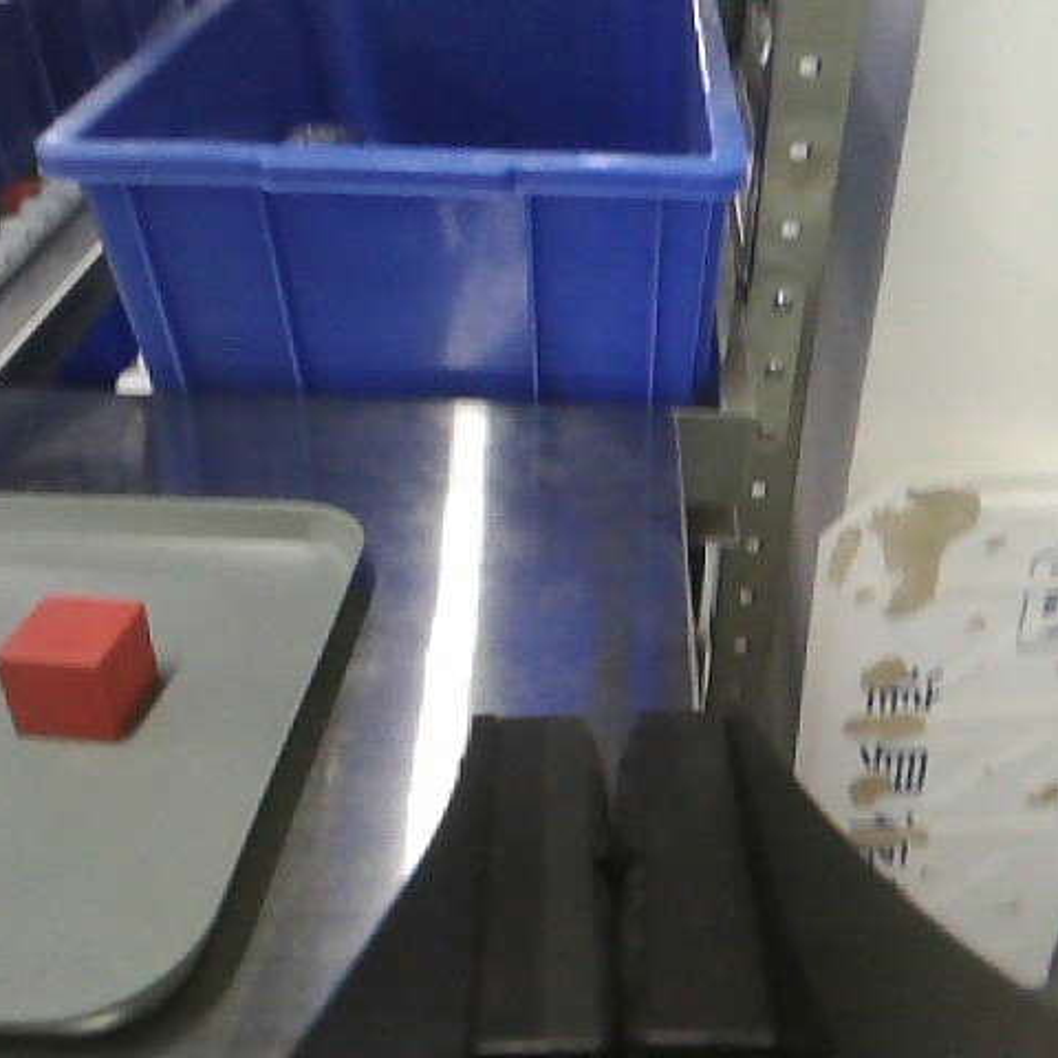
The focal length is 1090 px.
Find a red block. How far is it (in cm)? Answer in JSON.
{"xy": [78, 673], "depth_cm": 35.5}
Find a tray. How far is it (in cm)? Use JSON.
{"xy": [69, 865], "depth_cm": 32.9}
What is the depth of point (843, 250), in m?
0.842
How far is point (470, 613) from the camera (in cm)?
44.7
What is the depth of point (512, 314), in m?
0.592
